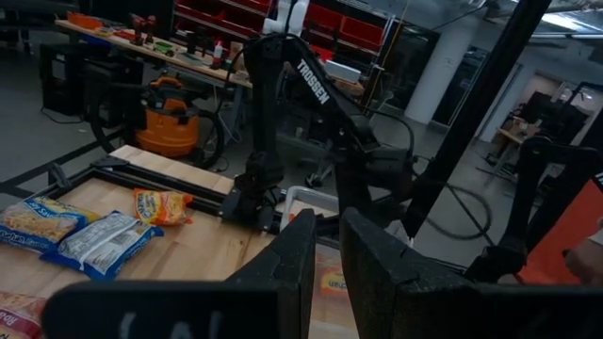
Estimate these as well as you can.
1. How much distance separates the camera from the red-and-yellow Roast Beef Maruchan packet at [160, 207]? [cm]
62.3
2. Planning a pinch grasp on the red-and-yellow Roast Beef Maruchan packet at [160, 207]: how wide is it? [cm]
9.6
